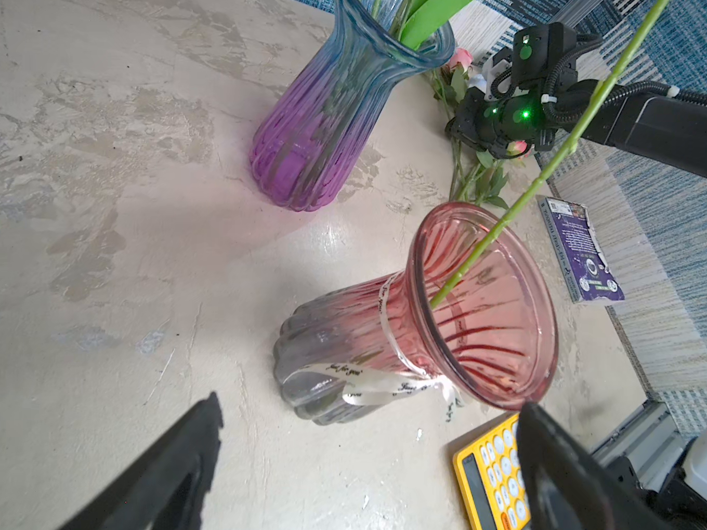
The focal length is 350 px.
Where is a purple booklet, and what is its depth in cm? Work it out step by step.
Pixel: (591, 283)
Endpoints: (564, 201), (600, 304)
Size in pixels = √((600 - 564)² + (304 - 201)²) = 109 px
Physical size ≈ 19.7 cm
Depth = focal length · physical size / size in pixels = 350 · 19.7 / 109 = 63.3 cm
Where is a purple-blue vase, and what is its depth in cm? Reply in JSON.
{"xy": [314, 132], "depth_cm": 30.9}
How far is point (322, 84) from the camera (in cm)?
28.3
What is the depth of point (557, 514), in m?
0.08
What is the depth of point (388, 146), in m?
0.53
